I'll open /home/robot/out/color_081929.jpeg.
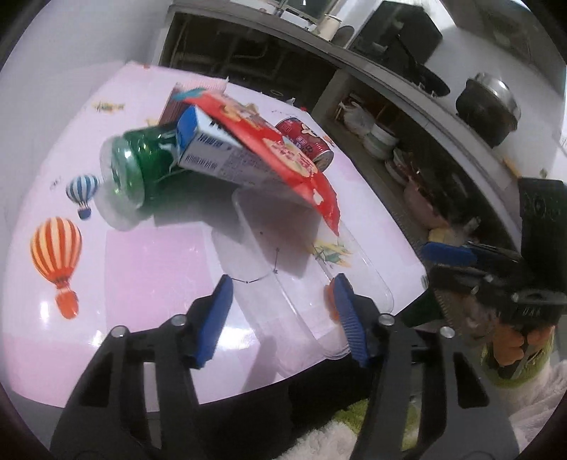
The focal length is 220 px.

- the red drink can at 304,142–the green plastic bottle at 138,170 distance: 9.2 in
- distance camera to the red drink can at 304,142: 12.0 in
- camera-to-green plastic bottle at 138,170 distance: 5.5 in
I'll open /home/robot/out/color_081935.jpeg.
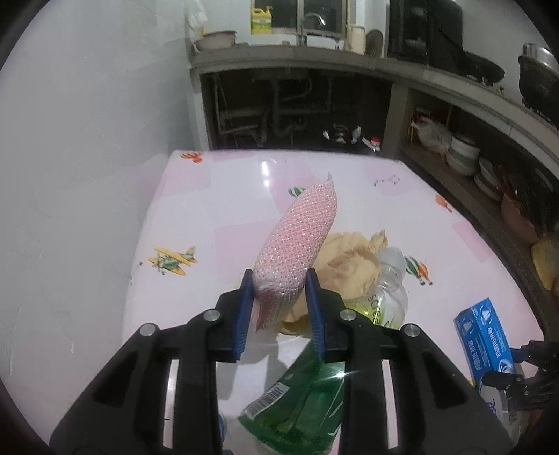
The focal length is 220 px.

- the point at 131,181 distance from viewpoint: 12.1 in
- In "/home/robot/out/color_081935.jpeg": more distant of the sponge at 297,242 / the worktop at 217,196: the worktop
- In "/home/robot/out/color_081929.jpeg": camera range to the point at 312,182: 8.3 in
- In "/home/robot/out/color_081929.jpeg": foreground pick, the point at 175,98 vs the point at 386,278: the point at 175,98
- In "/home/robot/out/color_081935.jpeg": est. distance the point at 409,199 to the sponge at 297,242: 13.6 in
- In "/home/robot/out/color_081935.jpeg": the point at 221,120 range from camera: 53.8 in
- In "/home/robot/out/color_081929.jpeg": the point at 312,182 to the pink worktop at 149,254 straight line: 6.6 in
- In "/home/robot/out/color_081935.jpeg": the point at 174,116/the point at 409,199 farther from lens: the point at 174,116
